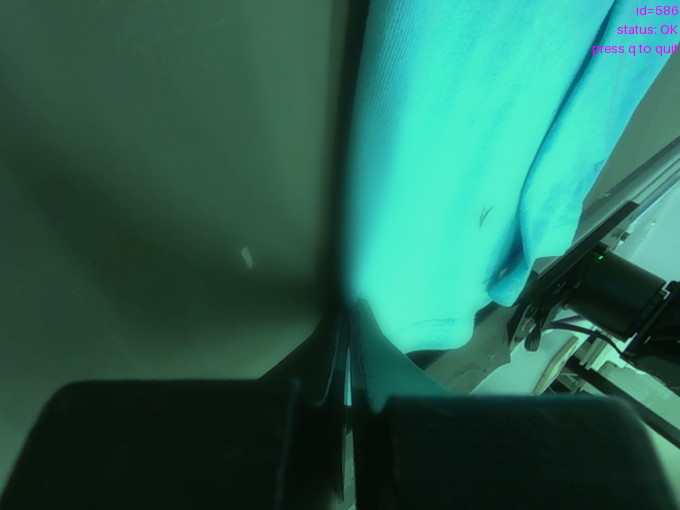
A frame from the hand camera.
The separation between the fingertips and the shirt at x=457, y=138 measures 0.069 m.
